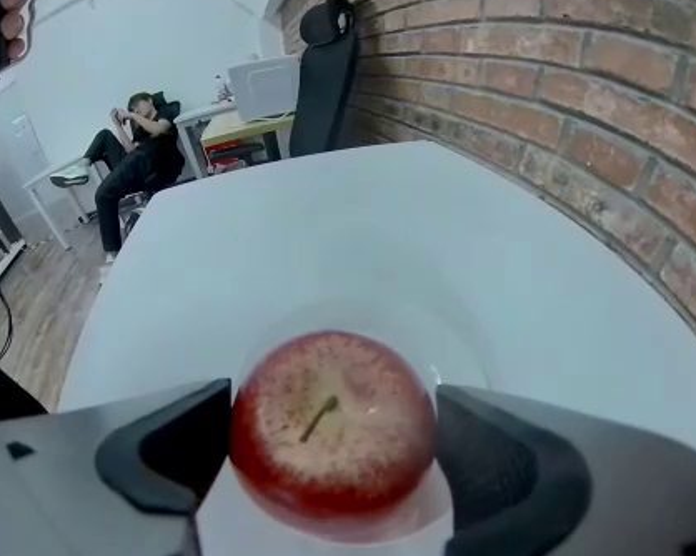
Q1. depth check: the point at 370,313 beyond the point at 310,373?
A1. yes

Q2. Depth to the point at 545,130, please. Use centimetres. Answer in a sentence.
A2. The camera's distance to the point at 545,130 comes out to 27.8 centimetres.

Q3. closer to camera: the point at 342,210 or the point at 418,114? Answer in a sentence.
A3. The nearer to the camera, of the point at 342,210 and the point at 418,114, is the point at 342,210.

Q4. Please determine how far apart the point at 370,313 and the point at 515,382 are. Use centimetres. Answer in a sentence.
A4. The actual distance between the point at 370,313 and the point at 515,382 is close to 11.9 centimetres.

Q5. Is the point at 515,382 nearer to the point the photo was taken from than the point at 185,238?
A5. yes

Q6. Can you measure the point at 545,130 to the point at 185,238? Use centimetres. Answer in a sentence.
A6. The point at 545,130 and the point at 185,238 are 52.0 centimetres apart.

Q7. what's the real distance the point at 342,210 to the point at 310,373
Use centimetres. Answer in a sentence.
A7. A straight line from the point at 342,210 to the point at 310,373 would be 26.1 centimetres long.

